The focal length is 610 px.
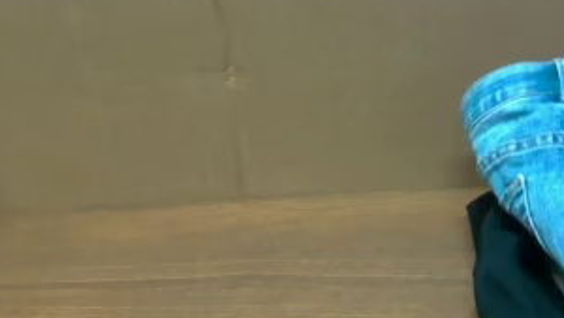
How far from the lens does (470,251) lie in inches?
20.07

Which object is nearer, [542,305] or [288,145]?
[542,305]

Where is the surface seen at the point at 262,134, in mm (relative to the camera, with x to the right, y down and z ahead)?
(-22, -24, 619)

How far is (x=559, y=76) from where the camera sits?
0.461 meters

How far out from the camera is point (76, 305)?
0.475 metres

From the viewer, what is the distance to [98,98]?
61.4cm

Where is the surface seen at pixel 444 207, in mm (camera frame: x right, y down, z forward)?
(147, 46, 588)

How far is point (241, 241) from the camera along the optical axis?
55.7 cm

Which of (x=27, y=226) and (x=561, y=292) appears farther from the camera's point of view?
(x=27, y=226)

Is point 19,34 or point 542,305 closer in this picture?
point 542,305

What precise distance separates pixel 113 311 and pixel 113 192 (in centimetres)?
21.7

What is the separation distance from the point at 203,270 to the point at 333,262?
0.109 meters

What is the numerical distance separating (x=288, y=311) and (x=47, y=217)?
0.339 metres

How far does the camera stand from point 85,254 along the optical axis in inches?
21.96

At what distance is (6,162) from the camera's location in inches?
25.51

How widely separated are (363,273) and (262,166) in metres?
0.187

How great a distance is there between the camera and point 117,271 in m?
0.522

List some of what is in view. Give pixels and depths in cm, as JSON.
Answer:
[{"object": "wall", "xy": [61, 55], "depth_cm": 59.8}]
